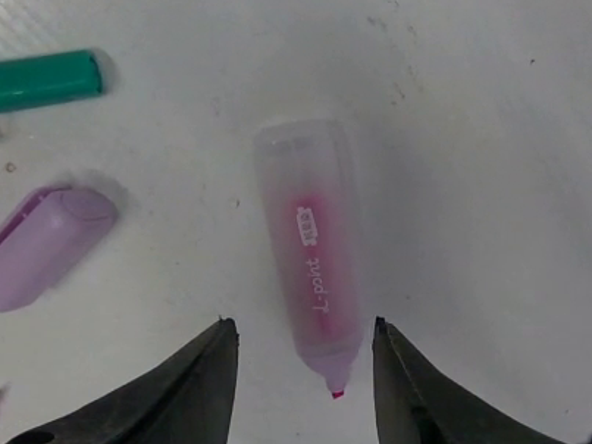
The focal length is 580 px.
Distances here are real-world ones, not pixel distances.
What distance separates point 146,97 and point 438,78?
0.271ft

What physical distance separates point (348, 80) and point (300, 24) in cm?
2.0

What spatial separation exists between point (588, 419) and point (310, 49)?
0.200 metres

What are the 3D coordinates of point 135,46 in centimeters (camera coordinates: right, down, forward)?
(-4.2, -4.6, 15.7)

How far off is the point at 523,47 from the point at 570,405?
155 millimetres

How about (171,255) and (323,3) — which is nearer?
(323,3)

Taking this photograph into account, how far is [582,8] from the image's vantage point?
163mm

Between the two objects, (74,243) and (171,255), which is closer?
(74,243)

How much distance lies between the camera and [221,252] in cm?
18.6

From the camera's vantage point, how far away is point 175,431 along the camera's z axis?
0.303 ft

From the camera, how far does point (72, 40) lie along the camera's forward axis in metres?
0.154

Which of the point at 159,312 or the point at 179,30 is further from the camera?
the point at 159,312

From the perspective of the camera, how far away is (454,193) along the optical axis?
18.5 centimetres

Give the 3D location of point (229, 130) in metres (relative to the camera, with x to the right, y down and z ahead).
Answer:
(-0.019, -0.026, 0.169)

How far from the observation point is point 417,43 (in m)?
0.163

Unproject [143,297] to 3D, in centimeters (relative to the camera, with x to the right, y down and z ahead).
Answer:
(-5.0, 2.5, 19.1)

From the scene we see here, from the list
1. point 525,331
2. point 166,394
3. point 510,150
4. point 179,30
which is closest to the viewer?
point 166,394

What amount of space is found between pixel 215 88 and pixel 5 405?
136 millimetres

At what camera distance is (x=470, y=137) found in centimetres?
17.8

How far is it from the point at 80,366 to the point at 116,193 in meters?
0.068

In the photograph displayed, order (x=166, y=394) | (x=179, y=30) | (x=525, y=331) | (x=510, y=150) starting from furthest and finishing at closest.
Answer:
(x=525, y=331), (x=510, y=150), (x=179, y=30), (x=166, y=394)

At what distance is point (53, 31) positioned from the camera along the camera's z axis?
15.3 cm

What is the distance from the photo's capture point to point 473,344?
215 mm
